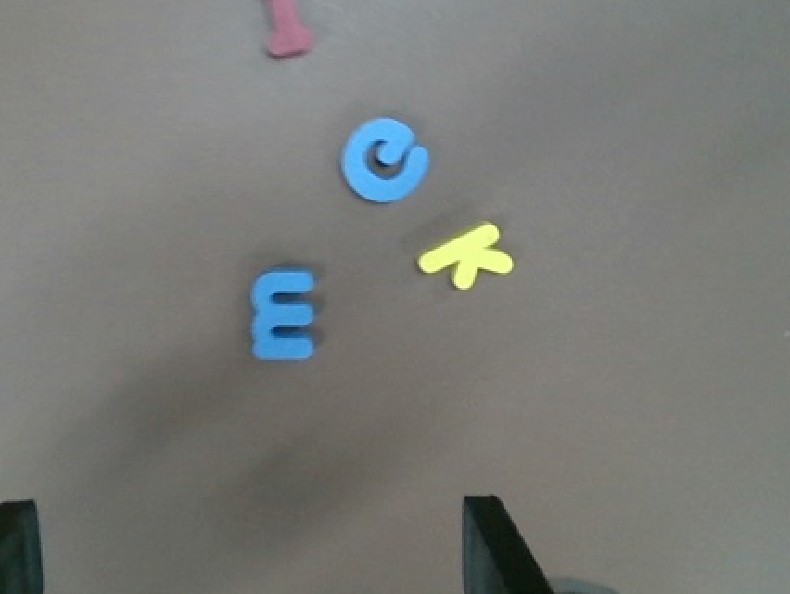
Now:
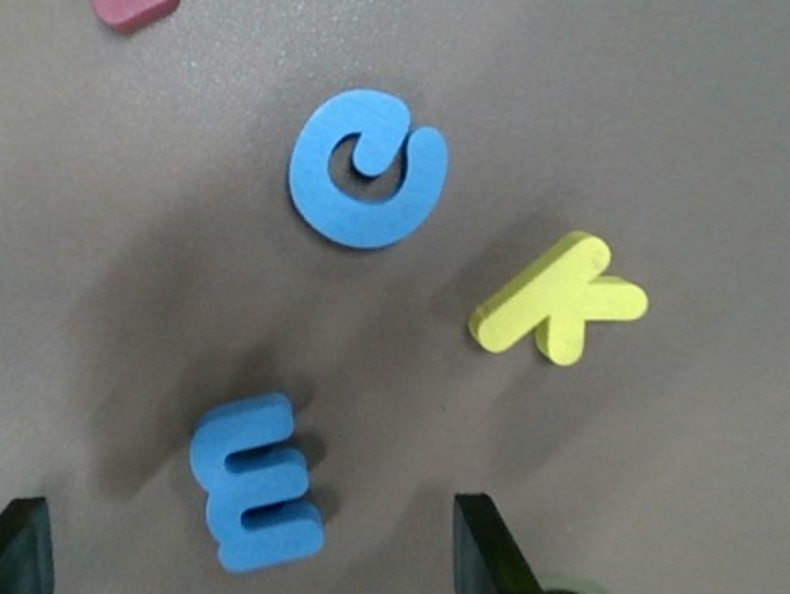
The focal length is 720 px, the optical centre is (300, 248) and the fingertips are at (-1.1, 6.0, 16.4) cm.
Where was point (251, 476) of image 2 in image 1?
[282, 308]
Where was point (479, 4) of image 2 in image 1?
[462, 88]
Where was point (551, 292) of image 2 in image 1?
[463, 248]
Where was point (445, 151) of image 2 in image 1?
[427, 160]
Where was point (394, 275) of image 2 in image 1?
[385, 219]
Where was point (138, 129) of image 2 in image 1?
[270, 110]
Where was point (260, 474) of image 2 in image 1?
[287, 308]
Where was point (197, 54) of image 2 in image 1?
[311, 79]
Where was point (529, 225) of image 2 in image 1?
[462, 211]
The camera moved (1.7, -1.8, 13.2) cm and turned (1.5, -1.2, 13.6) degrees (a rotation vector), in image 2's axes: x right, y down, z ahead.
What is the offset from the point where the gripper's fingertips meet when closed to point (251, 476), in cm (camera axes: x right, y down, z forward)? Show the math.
In image 1: (282, 308)
Lens distortion: small
With the camera's turn undone = (282, 308) rotated by (-1.5, 1.2, -13.6) degrees = (314, 328)
Parallax in y = 328 - 476 = -148 px
Pixels from centre = 328 - 248 = 80 px
Depth = (focal length · move down - pixels from centre · move ahead) / parallax = (720 · (-1.8) - 80 · 13.2) / (-148) = (-1296 - 1056) / (-148) = -2352 / (-148) = 15.9 cm
Right of the camera = (x - centre x) · depth / focal length = (251 - 300) · 15.9 / 720 = -1.1 cm
Down from the camera = (y - centre y) · depth / focal length = (476 - 248) · 15.9 / 720 = 5.0 cm
From the fingertips = (right, down, depth) - fingertips = (-1.1, 5.0, 15.9) - (-1.1, 6.0, 16.4) = (0.0, -1.0, -0.5) cm
Between the fingers? yes
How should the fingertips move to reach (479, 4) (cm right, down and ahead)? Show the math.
In image 1: (462, 88)
Lens distortion: small
With the camera's turn undone = (462, 88) rotated by (-1.5, 1.2, -13.6) degrees = (437, 72)
Parallax in y = 72 - 4 = 68 px
Pixels from centre = 72 - 248 = -176 px
Depth = (focal length · move down - pixels from centre · move ahead) / parallax = (720 · (-1.8) - (-176) · 13.2) / 68 = (-1296 - (-2323.2)) / 68 = 1027.2 / 68 = 15.1 cm
Right of the camera = (x - centre x) · depth / focal length = (479 - 300) · 15.1 / 720 = 3.8 cm
Down from the camera = (y - centre y) · depth / focal length = (4 - 248) · 15.1 / 720 = -5.1 cm
From the fingertips = (right, down, depth) - fingertips = (3.8, -5.1, 15.1) - (-1.1, 6.0, 16.4) = (4.9, -11.1, -1.3) cm
Between the fingers? no
